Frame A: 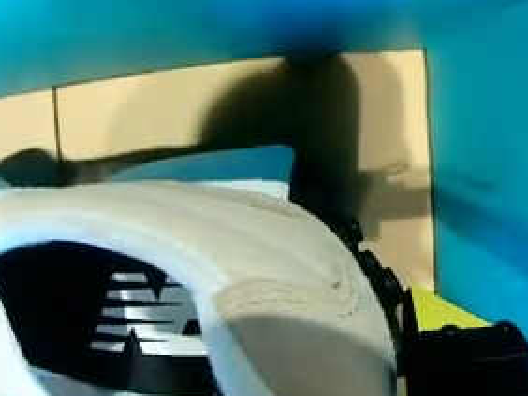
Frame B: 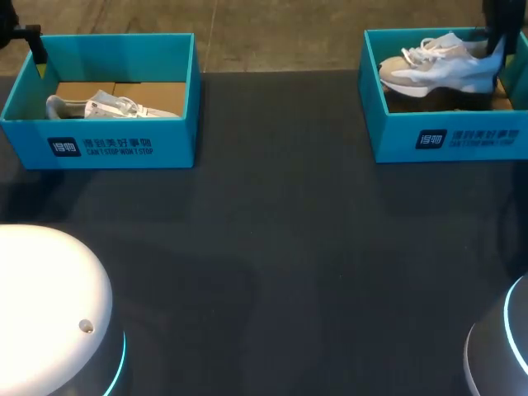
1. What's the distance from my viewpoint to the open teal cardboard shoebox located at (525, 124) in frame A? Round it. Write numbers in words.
eleven centimetres
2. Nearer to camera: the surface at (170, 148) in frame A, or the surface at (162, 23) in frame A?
the surface at (162, 23) in frame A
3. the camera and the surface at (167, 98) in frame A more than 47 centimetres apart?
no
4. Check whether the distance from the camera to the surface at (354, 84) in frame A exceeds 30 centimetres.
no
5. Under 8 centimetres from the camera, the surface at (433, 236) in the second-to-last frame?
no
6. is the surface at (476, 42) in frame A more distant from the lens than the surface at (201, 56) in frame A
no
